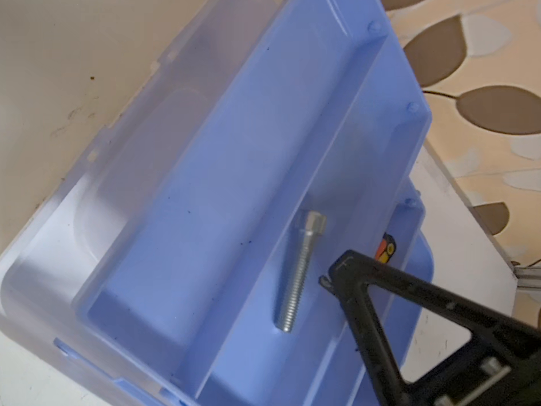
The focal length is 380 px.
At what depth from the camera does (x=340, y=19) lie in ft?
0.83

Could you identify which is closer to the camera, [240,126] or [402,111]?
[240,126]

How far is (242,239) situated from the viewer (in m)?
0.19

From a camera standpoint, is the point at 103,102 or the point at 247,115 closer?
the point at 247,115

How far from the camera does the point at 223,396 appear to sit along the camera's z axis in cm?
17.4

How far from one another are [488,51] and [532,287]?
531 mm

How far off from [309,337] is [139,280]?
103 millimetres

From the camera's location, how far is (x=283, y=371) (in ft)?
0.66

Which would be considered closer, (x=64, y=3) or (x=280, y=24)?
(x=280, y=24)

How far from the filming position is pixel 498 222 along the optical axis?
749 mm

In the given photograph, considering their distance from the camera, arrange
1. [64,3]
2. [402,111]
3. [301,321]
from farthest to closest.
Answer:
1. [402,111]
2. [64,3]
3. [301,321]

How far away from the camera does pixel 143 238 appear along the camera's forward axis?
152 millimetres

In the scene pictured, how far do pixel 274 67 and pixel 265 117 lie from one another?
2.5cm

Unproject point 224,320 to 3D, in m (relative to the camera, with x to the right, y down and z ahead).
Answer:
(-0.021, 0.049, 0.166)

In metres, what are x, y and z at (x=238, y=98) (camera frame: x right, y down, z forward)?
(-0.018, -0.046, 0.194)

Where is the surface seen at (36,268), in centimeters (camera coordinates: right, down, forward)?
(-14.6, 3.7, 21.2)

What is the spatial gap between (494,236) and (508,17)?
16.76 inches

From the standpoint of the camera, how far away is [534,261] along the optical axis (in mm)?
819

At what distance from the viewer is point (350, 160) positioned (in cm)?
25.8

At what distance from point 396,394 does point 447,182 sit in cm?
49.3

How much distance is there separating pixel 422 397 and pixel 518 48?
418mm

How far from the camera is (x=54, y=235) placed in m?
0.22

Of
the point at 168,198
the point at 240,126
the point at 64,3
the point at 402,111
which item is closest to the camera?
the point at 168,198
